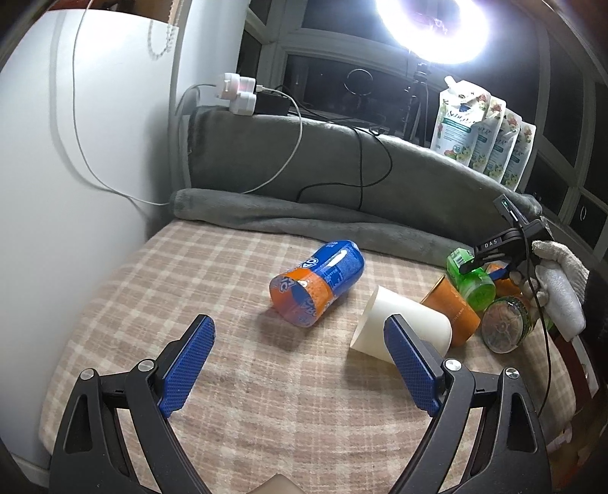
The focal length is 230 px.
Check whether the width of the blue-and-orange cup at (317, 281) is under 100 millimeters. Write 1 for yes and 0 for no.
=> 1
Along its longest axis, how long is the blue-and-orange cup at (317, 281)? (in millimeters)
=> 125 millimeters.
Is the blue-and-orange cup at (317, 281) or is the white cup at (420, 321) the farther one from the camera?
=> The blue-and-orange cup.
